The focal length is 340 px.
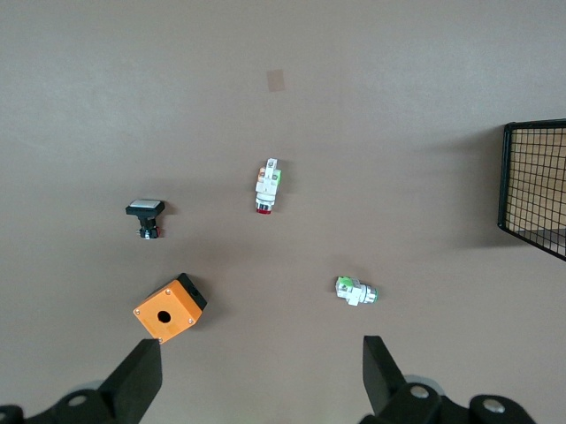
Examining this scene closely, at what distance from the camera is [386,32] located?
46.9 cm

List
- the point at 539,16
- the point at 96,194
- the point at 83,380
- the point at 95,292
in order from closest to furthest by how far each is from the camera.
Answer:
the point at 539,16
the point at 96,194
the point at 95,292
the point at 83,380

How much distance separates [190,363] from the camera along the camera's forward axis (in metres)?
0.625

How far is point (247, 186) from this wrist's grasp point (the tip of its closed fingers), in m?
0.391

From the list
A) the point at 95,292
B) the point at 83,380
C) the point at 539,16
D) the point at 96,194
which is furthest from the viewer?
the point at 83,380

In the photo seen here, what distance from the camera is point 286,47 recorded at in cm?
48.3

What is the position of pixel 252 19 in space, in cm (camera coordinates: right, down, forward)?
(-4.7, -27.5, 47.7)

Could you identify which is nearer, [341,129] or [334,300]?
[341,129]

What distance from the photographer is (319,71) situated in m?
0.488

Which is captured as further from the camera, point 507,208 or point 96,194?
point 96,194

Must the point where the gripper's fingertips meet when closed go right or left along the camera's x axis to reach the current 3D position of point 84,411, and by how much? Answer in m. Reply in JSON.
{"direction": "left", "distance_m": 0.048}

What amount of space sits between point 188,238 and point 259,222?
0.401 feet

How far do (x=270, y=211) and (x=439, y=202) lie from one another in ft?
0.850

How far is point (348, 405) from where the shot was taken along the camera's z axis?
24.52 inches

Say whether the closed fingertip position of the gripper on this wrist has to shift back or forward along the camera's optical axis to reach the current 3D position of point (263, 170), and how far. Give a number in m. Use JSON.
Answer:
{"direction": "forward", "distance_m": 0.339}

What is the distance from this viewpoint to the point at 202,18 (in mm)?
482

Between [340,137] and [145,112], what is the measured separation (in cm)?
29.9

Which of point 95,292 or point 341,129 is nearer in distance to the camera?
point 341,129

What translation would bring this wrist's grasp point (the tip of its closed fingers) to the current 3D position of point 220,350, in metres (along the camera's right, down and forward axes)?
(-0.107, 0.179, 0.449)

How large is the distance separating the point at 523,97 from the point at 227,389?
2.228 ft

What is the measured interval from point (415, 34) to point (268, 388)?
2.051 feet

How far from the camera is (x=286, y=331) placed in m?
0.595

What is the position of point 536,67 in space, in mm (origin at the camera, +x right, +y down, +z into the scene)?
(344, -204, 467)

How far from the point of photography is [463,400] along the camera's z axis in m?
0.603

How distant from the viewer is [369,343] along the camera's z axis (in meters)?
0.143

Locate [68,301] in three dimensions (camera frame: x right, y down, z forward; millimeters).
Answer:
(-391, 155, 612)

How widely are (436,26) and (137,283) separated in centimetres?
61.1
